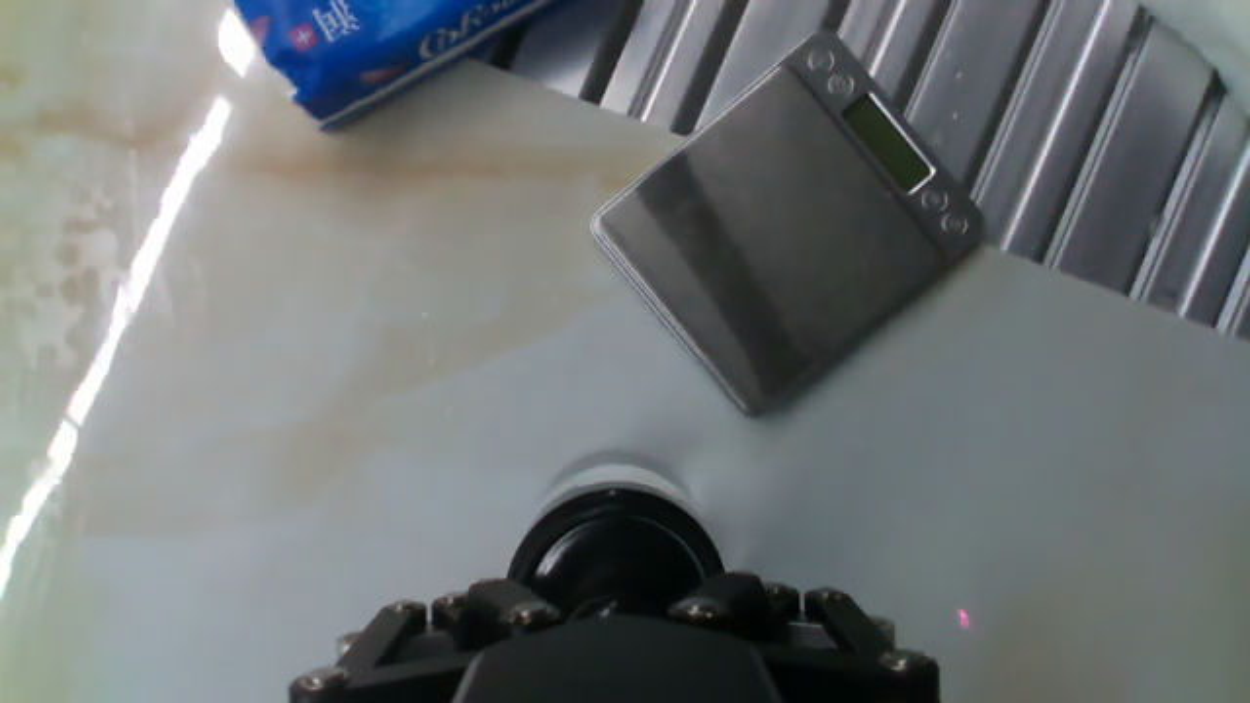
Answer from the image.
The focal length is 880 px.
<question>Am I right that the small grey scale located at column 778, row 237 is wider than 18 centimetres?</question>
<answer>no</answer>
